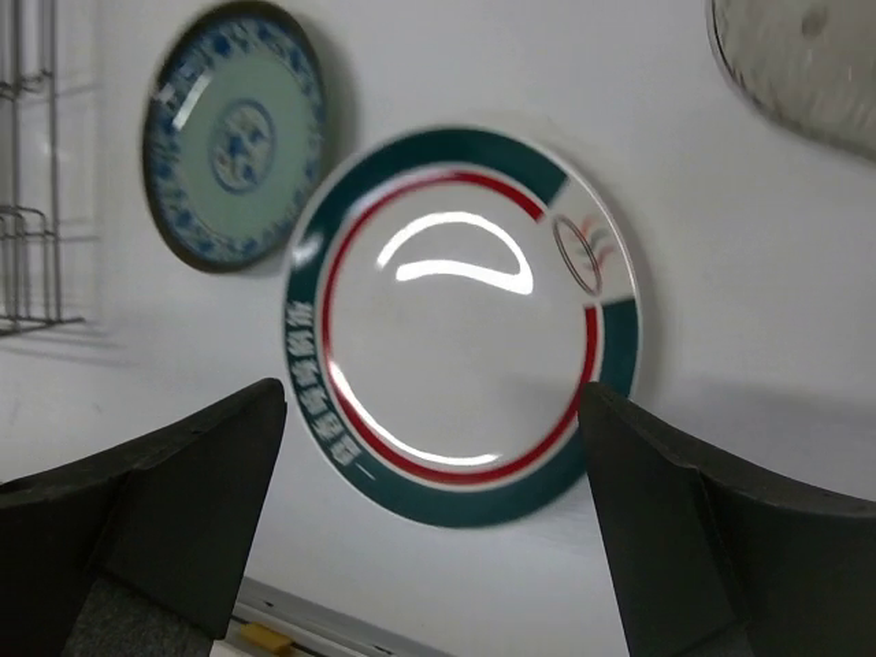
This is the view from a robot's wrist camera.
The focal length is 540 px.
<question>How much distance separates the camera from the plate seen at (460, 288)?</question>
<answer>About 0.244 m from the camera.</answer>
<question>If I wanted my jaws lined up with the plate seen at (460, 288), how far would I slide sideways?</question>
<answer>About 0.010 m right, I think.</answer>
